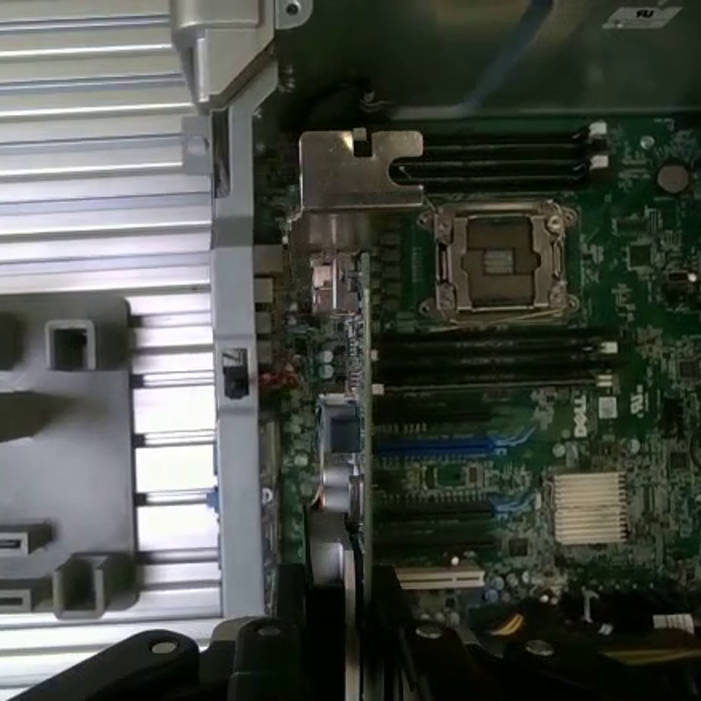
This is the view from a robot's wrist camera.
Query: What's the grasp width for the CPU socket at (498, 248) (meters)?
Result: 0.080 metres
